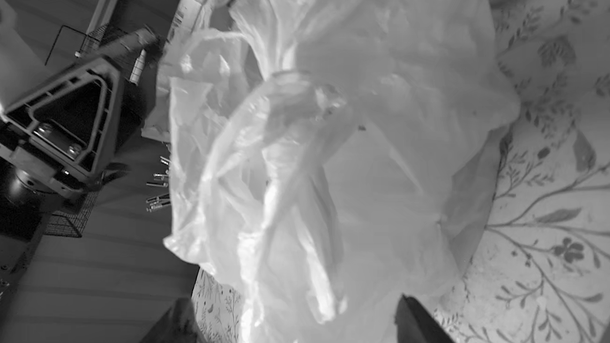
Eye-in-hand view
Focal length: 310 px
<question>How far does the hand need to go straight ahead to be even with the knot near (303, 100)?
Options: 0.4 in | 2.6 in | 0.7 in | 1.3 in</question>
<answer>2.6 in</answer>
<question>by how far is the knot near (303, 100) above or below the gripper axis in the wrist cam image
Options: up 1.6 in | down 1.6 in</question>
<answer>up 1.6 in</answer>
